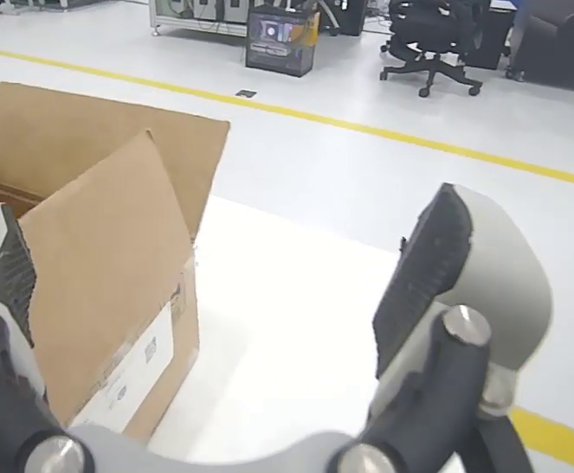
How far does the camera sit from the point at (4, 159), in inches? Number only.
16.5
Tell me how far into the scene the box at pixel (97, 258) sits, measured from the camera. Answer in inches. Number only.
9.8
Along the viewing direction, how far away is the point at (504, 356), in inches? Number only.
3.4
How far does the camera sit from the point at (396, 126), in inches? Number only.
88.5
